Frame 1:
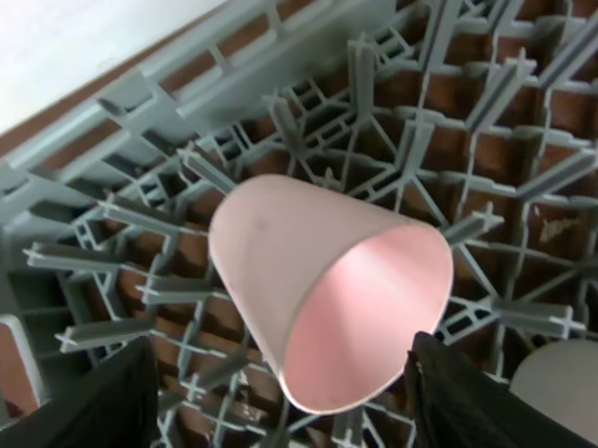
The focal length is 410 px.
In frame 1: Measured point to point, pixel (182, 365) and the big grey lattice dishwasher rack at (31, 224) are 0.14 metres apart.
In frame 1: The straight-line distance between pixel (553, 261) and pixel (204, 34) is 0.24 metres.
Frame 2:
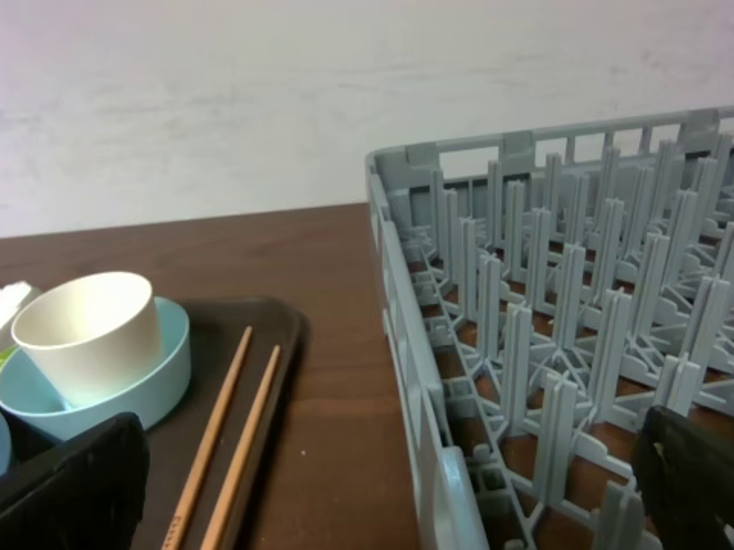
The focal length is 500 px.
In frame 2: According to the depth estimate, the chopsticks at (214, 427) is 0.32 metres from the camera.
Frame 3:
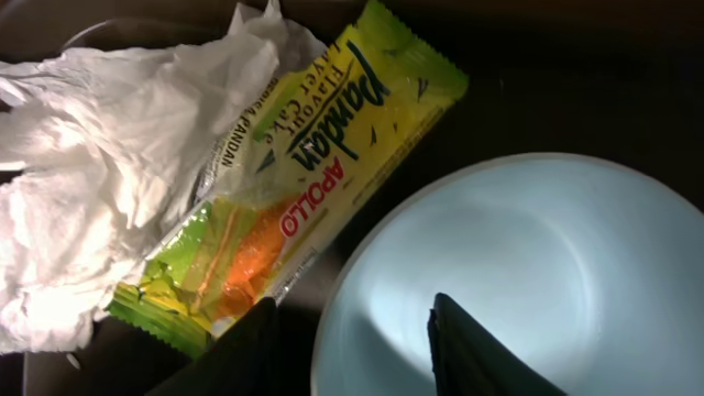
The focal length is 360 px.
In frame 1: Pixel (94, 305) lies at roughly 0.30 metres from the camera.
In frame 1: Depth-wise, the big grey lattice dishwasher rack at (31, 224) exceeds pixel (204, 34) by 0.05 metres.
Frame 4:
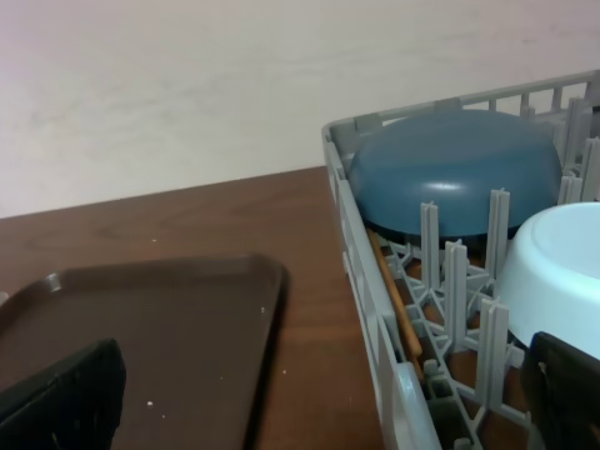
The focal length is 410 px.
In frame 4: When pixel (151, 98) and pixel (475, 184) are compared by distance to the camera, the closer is pixel (475, 184).
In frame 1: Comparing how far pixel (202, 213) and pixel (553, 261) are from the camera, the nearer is pixel (553, 261).
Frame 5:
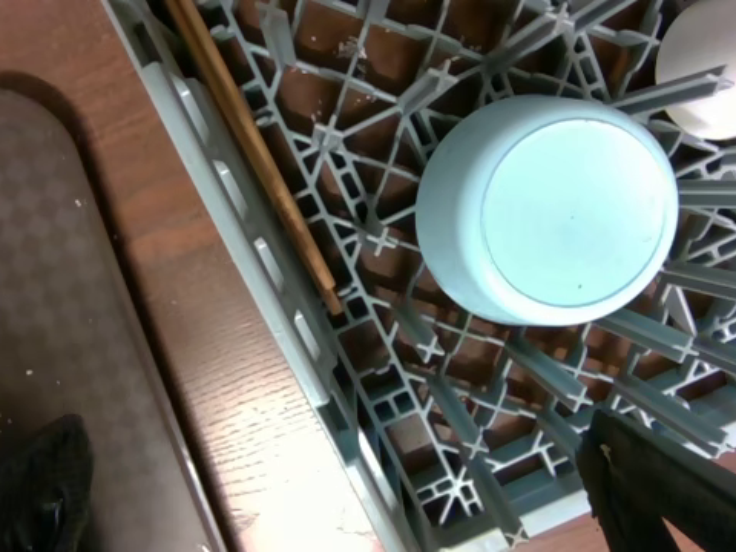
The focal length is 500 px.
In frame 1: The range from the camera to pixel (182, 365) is 0.28 metres.
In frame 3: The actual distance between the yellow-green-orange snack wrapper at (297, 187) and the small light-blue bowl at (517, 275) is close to 0.09 metres.
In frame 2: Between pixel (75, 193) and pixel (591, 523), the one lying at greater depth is pixel (75, 193).
